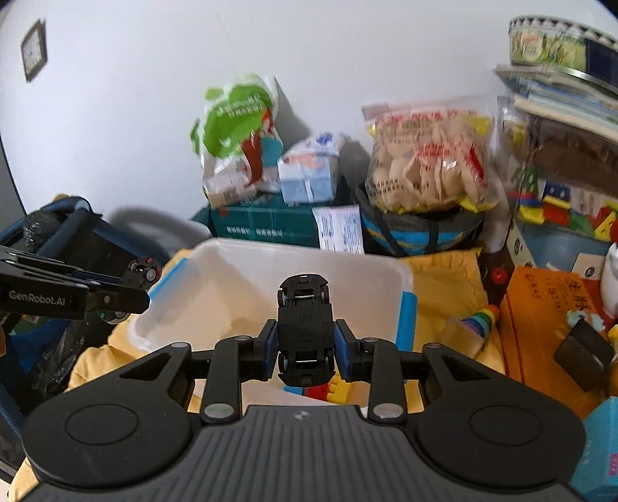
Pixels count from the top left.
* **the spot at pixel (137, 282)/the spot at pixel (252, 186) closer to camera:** spot at pixel (137, 282)
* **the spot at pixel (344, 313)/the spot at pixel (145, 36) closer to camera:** spot at pixel (344, 313)
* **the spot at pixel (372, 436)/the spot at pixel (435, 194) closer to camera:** spot at pixel (372, 436)
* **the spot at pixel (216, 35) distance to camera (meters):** 0.521
